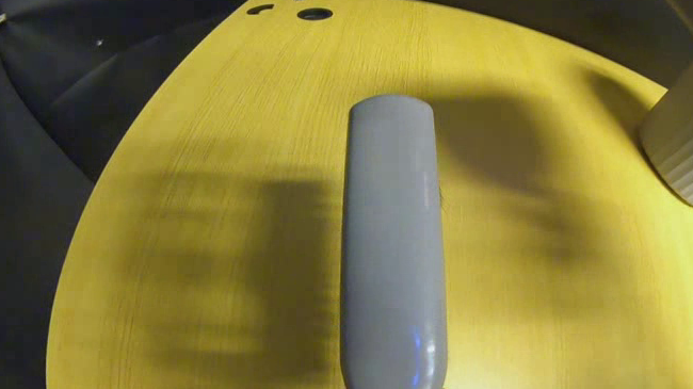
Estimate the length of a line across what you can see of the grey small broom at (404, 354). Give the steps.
Actual span: about 3.4 cm
Endpoints: (341, 354), (447, 354)
Span in the image = 447 - 341 = 106 px
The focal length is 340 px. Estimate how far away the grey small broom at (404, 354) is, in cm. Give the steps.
Distance = focal length * actual span / span in the image = 340 * 3.4 / 106 = 10.9 cm
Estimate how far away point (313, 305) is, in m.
0.230
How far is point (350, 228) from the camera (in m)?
0.114
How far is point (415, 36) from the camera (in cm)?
40.4
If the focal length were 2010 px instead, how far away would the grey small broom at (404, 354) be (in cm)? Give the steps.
Distance = focal length * actual span / span in the image = 2010 * 3.4 / 106 = 64.5 cm
